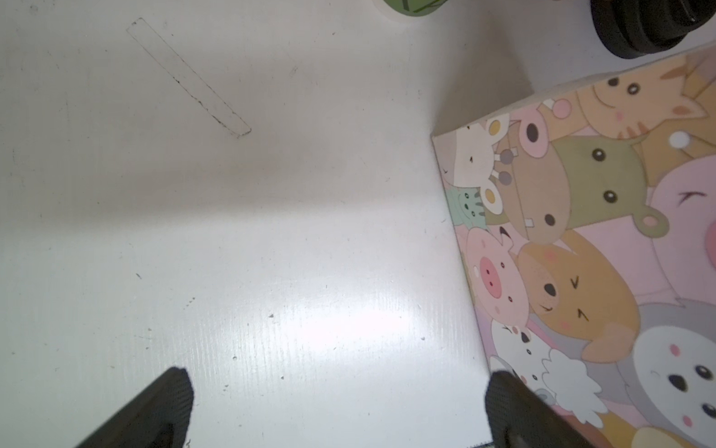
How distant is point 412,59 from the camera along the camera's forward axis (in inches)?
9.23

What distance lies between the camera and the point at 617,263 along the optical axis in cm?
14.4

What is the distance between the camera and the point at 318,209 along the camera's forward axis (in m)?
0.22

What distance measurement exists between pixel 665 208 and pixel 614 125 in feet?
0.11

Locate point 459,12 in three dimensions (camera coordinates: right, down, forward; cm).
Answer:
(8.0, -15.7, 24.3)

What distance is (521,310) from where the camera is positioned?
8.25 inches

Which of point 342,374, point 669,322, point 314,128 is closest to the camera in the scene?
point 669,322

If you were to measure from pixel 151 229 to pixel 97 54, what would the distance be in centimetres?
10.4

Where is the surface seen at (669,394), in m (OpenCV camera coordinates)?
(0.135, 0.069, 0.143)

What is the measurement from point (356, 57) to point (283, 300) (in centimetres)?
17.4

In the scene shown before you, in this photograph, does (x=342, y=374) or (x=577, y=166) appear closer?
(x=577, y=166)

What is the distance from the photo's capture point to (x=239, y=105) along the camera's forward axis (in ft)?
0.65

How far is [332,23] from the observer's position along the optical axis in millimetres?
214

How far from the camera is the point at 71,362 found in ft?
0.59

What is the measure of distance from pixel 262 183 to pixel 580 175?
180 mm

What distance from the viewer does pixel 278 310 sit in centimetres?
21.9

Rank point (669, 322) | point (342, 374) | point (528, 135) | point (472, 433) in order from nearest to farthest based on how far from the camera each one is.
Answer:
point (669, 322), point (528, 135), point (342, 374), point (472, 433)

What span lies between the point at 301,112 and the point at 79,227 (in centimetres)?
15.5

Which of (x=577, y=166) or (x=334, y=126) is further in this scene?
(x=334, y=126)

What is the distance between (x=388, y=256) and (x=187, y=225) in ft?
0.48

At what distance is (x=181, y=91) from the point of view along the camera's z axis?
0.617ft

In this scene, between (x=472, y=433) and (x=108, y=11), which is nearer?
(x=108, y=11)

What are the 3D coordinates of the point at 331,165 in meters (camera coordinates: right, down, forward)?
(-0.021, -0.040, 0.222)
